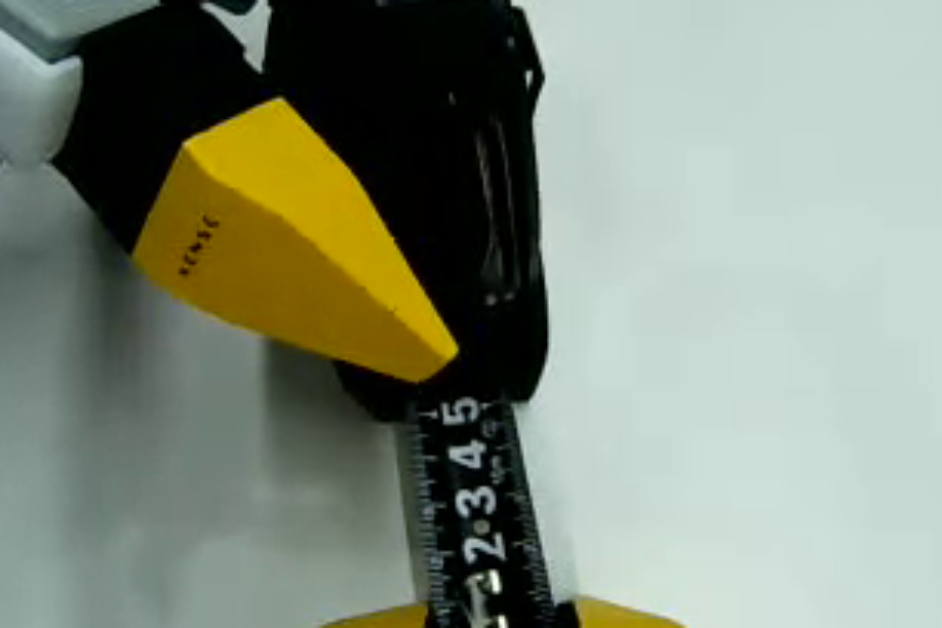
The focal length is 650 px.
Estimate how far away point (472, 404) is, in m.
0.138
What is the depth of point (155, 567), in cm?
13.3
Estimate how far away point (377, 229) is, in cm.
9.8
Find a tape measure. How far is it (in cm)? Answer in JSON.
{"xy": [487, 592], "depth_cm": 10.9}
